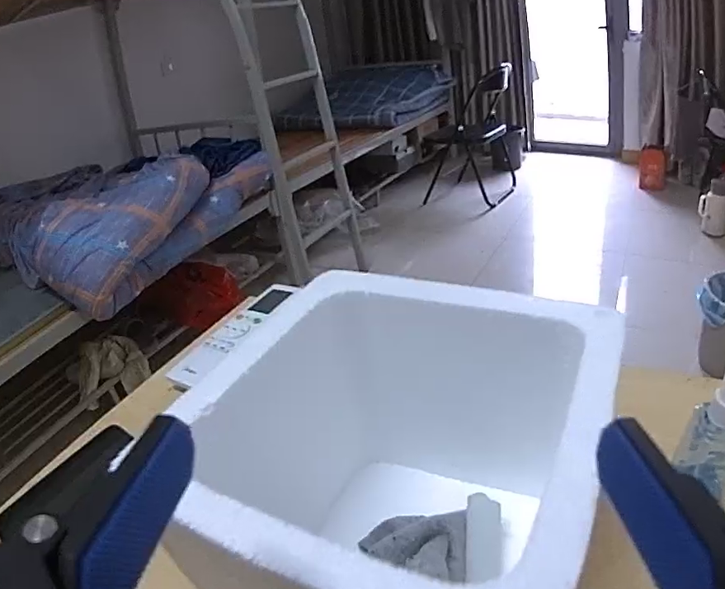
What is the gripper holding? The gripper isn't holding anything; its fingers are open and apart.
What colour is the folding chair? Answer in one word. Black
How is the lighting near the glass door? It is very bright, with the view through the door overexposed and glare on the floor.
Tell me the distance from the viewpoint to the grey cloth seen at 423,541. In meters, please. From where the picture was taken, the grey cloth seen at 423,541 is about 0.26 m away.
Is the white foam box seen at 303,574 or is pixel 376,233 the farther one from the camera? Depth comparison of the white foam box seen at 303,574 and pixel 376,233: the farther is pixel 376,233.
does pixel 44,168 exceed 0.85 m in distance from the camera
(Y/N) Y
